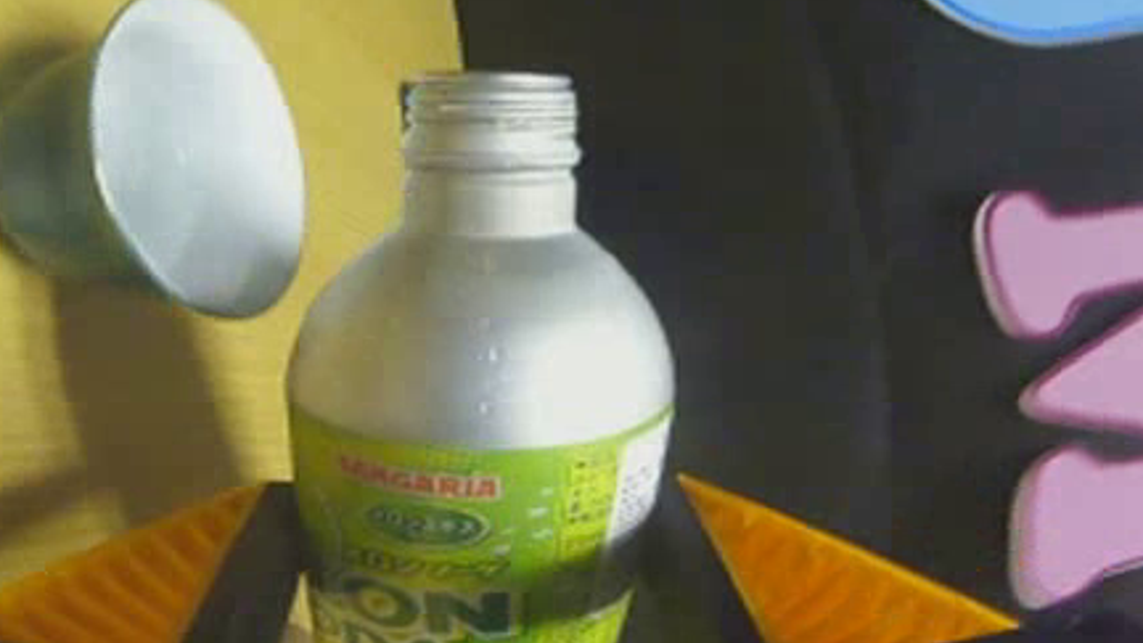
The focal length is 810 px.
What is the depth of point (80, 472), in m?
0.165
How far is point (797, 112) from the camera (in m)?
0.541
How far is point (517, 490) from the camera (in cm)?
11.0
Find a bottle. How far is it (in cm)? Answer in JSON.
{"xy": [485, 377], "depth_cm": 11.1}
